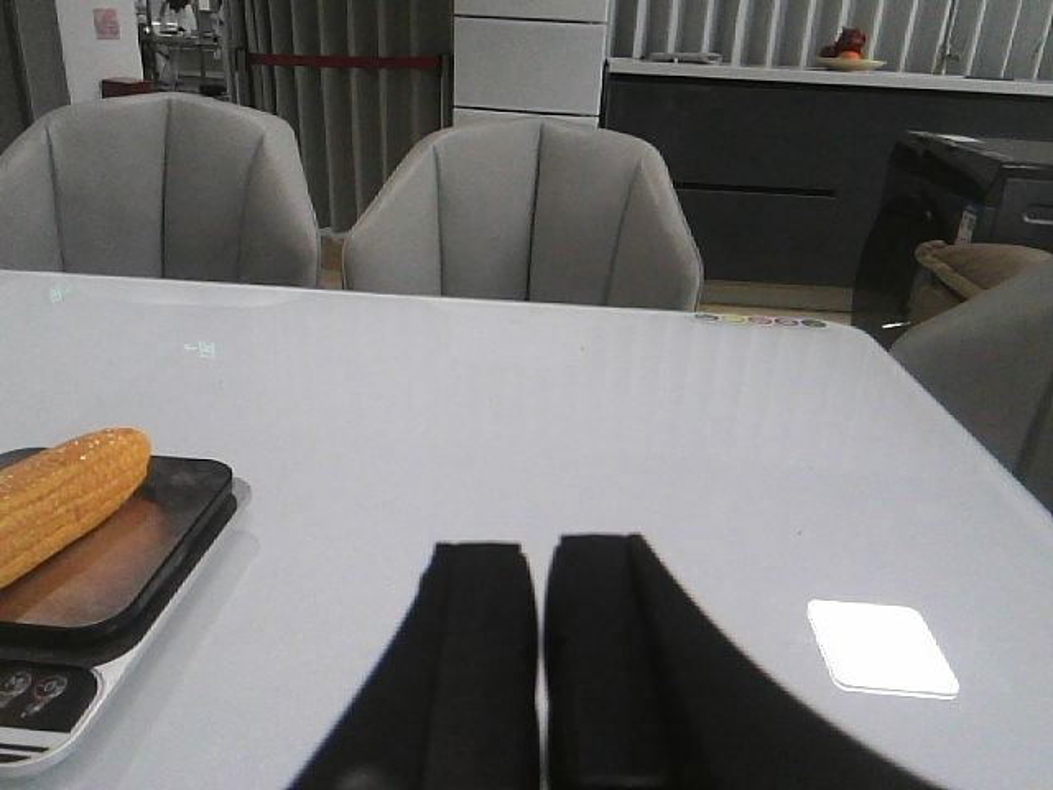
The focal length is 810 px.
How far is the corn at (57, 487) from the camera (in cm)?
36.9
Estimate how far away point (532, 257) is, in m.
1.171
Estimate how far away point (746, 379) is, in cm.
71.6
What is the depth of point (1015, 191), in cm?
162.7
